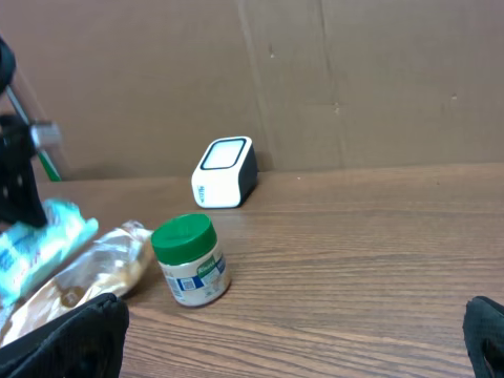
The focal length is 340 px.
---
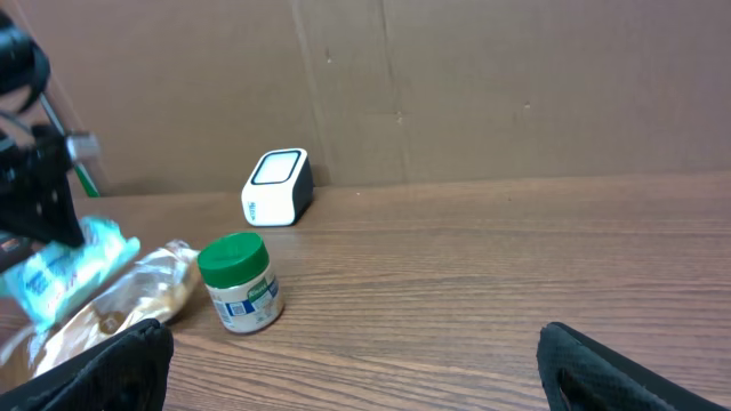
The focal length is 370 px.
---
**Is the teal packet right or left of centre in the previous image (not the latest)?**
left

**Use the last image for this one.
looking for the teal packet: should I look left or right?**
left

